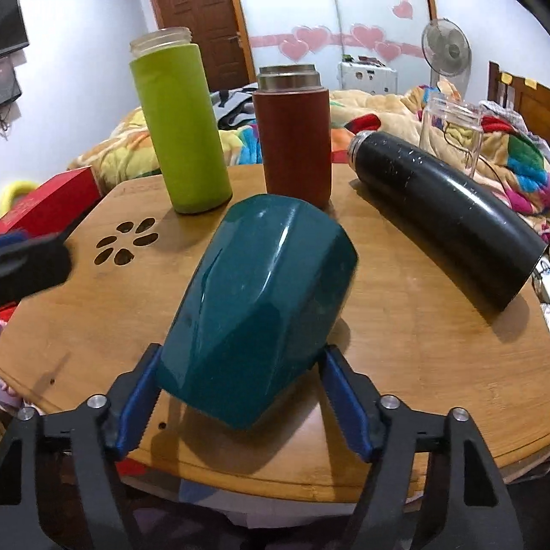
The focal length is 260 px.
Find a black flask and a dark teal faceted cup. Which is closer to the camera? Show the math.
Black flask: pixel (443, 213), depth ≈ 14.5 cm
Dark teal faceted cup: pixel (260, 307), depth ≈ 8.5 cm
Compare the depths: 8.5 < 14.5
Answer: dark teal faceted cup
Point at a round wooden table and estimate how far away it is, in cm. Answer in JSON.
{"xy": [417, 341], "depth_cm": 12.7}
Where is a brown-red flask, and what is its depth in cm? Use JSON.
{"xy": [294, 132], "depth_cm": 16.8}
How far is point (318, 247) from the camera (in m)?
0.10
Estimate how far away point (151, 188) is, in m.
0.32
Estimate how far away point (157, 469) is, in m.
0.11
